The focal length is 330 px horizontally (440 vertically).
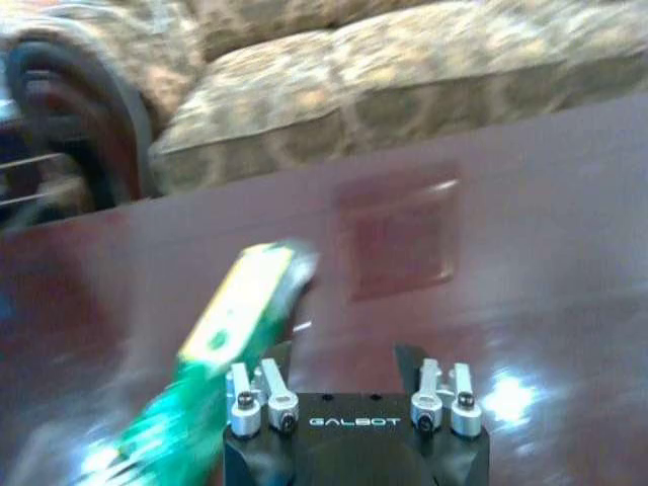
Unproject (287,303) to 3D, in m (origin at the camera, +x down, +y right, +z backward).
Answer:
(0.038, -0.038, -0.312)

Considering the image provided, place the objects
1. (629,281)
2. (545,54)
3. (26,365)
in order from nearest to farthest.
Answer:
(629,281) < (26,365) < (545,54)

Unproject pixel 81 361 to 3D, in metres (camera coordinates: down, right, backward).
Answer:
(0.087, -0.254, -0.339)

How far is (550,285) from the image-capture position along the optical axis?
30.2 centimetres

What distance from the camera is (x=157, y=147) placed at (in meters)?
0.912

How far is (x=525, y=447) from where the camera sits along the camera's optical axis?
223 millimetres

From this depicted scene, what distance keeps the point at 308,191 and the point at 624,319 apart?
0.360 meters

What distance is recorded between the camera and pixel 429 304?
31.3cm

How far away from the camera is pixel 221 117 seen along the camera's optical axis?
0.887 metres

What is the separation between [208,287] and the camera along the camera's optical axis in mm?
382

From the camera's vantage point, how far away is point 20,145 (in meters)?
1.010

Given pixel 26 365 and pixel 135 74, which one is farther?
pixel 135 74

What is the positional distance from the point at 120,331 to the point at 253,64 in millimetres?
890

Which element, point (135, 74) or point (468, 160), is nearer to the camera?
point (468, 160)

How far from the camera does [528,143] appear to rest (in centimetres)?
46.7

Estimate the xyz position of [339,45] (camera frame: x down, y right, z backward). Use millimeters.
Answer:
(-512, 42, -1095)

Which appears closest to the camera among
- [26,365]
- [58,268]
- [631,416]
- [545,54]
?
[631,416]

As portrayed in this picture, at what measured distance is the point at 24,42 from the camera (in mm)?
806

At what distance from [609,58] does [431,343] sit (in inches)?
34.64

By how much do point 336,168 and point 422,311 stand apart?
0.255 m

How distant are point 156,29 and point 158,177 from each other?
15.97 inches

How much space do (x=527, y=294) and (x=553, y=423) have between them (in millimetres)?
97

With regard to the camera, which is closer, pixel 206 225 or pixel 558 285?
pixel 558 285
